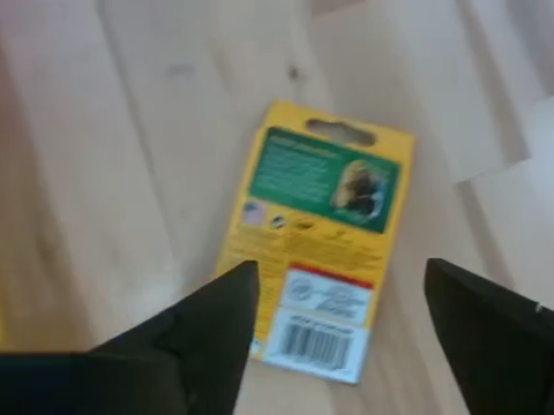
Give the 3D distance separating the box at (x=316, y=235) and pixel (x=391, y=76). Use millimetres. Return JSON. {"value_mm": 87}
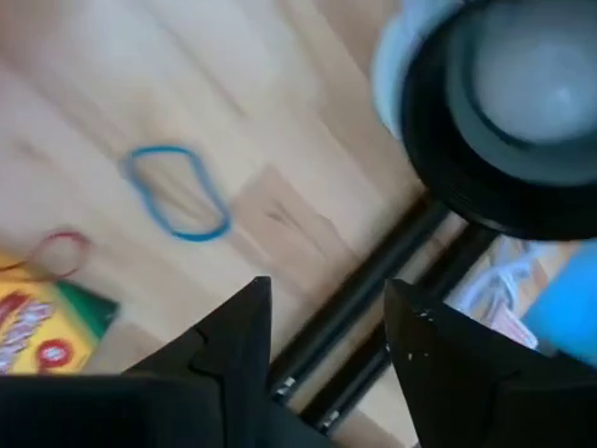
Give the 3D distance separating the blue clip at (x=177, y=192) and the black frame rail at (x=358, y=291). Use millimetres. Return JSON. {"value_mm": 146}
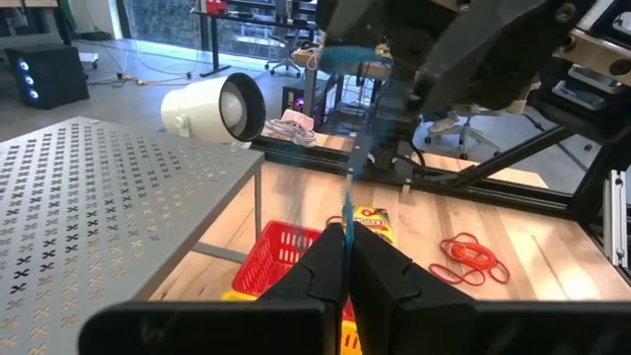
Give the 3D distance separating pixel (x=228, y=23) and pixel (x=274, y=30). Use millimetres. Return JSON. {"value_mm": 595}
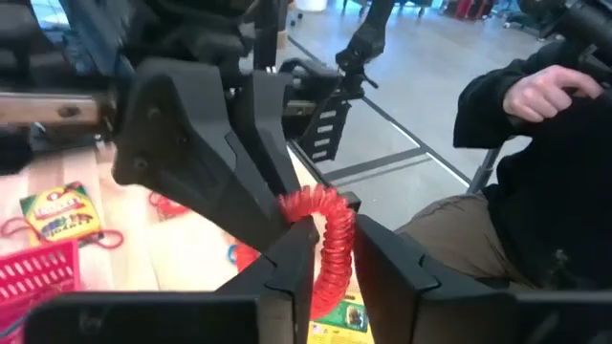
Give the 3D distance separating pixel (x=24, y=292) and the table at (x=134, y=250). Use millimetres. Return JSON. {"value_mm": 108}
